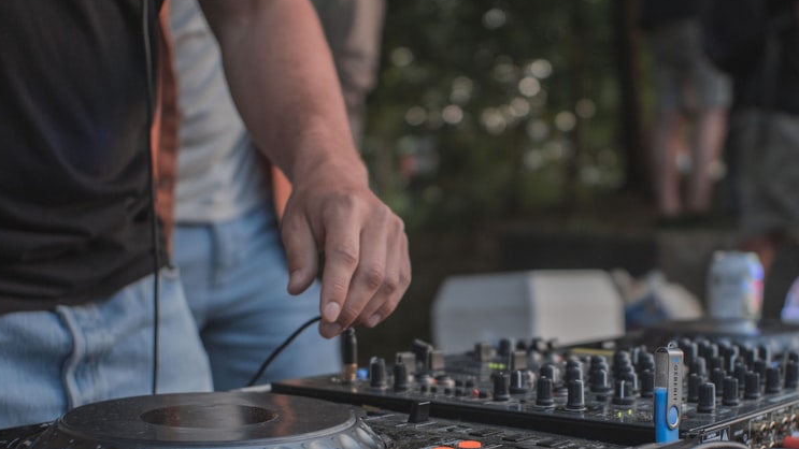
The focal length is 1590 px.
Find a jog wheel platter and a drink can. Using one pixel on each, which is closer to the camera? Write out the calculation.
Jog wheel platter: pixel (207, 440), depth ~ 99.2 cm
Drink can: pixel (736, 286), depth ~ 206.3 cm
Comparison: 99.2 < 206.3
Closer to the camera: jog wheel platter
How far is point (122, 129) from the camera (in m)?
1.418
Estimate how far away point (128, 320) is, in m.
1.457
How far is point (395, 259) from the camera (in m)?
1.217
